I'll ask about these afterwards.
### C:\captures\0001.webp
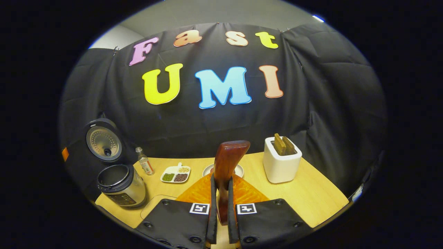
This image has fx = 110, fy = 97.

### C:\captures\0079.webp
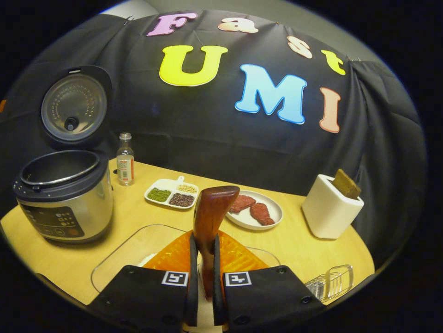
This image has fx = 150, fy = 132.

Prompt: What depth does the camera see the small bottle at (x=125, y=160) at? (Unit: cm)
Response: 40.8

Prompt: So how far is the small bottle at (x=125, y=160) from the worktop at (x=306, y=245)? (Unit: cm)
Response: 63.8

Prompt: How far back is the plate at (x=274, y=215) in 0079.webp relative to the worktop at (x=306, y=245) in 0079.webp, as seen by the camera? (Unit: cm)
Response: 12.9

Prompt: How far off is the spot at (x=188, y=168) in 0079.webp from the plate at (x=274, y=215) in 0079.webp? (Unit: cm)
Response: 49.0

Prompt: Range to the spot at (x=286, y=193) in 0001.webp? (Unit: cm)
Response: 31.1

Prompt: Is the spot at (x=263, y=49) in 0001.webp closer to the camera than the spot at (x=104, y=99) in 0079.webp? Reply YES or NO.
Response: NO

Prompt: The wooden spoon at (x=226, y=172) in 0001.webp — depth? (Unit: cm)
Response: 10.5

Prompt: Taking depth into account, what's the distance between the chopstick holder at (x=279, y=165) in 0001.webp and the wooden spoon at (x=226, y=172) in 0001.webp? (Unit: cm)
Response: 35.4

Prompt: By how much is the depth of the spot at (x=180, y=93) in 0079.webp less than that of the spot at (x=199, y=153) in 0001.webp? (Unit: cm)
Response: 20.6

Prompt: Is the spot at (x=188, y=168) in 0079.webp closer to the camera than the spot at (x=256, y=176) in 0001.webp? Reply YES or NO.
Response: NO

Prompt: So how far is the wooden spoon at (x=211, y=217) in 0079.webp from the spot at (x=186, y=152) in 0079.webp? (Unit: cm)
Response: 65.6

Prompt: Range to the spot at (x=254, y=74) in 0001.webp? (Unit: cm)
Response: 72.5

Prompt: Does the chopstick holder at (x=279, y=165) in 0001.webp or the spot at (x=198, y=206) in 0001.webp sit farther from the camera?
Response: chopstick holder at (x=279, y=165) in 0001.webp

